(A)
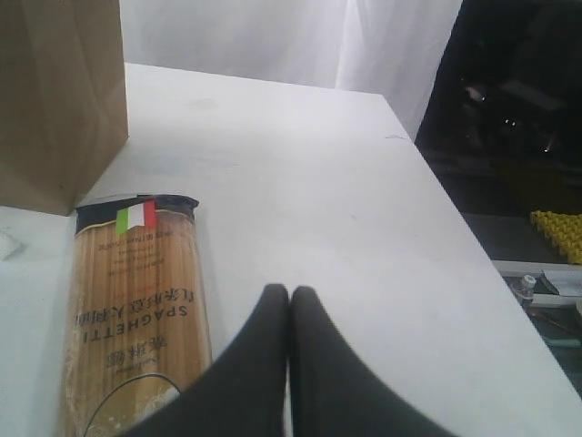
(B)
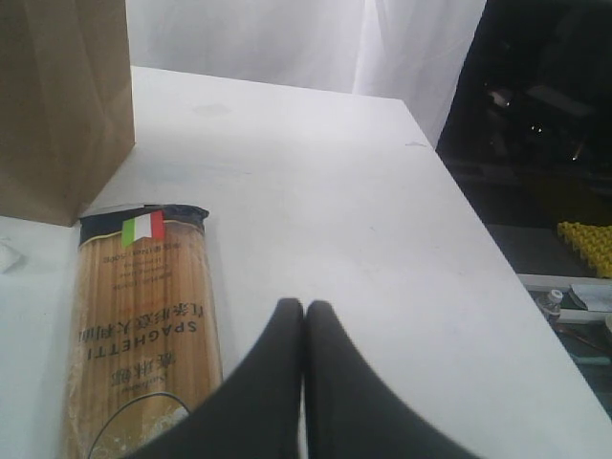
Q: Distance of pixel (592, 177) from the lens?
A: 2.306 m.
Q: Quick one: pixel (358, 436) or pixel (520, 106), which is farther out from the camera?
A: Pixel (520, 106).
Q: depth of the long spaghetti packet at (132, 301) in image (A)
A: 0.292 m.
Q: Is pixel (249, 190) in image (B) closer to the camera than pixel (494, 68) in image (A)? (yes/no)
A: Yes.
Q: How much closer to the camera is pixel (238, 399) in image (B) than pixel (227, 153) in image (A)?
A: 0.457 m.
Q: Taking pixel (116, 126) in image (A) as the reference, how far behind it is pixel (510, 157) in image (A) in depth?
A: 1.856 m.
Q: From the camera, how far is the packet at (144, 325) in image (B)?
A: 0.286 m.
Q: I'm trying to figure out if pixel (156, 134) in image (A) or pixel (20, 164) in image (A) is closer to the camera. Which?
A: Pixel (20, 164) in image (A).
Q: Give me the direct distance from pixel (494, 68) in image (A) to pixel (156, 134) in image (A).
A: 2.119 m.
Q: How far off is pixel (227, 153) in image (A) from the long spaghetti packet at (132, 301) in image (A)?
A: 0.268 m.
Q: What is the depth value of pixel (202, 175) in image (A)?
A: 0.482 m.
